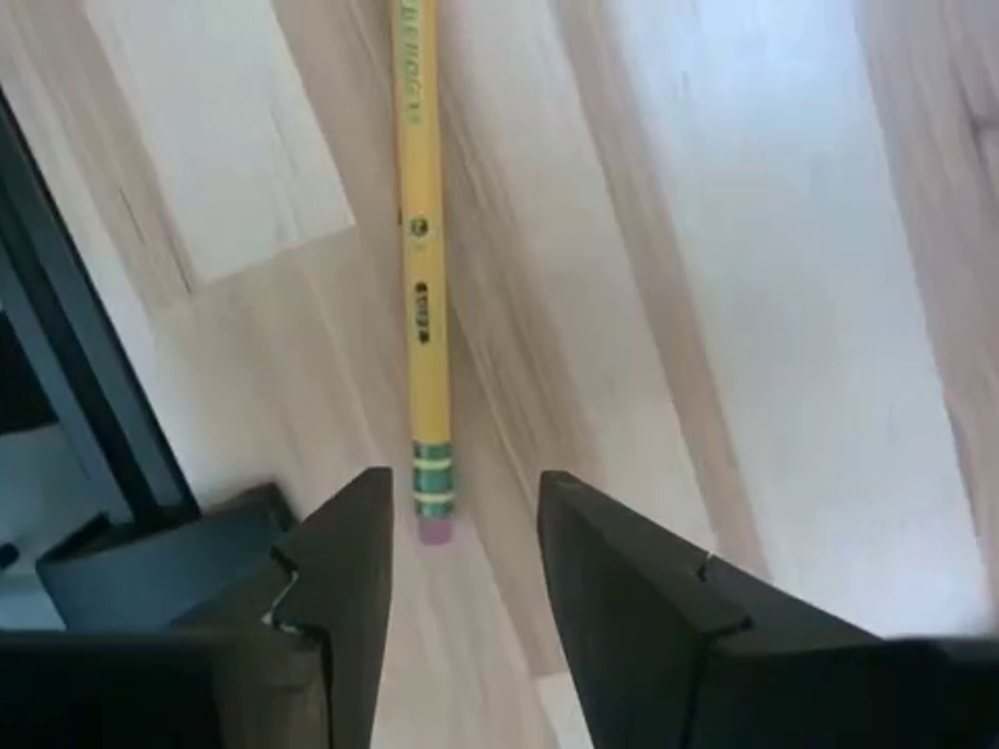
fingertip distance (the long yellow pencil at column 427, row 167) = 5.7 centimetres
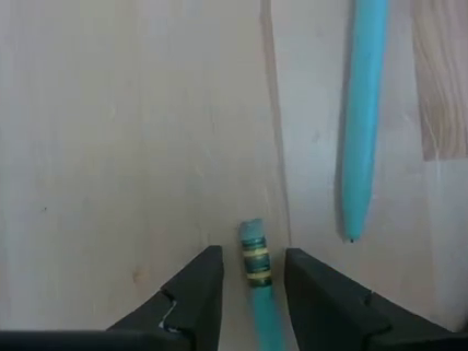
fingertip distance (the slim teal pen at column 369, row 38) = 7.8 centimetres
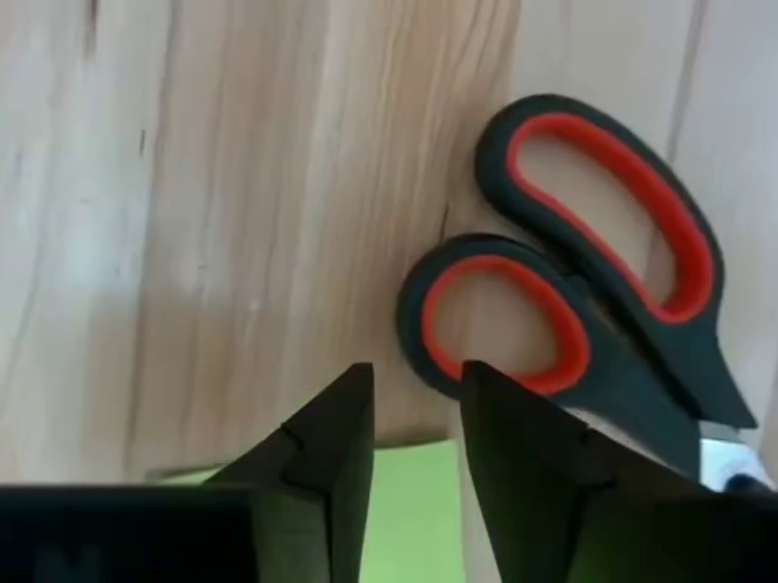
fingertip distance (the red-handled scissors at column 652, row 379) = 6.2 centimetres
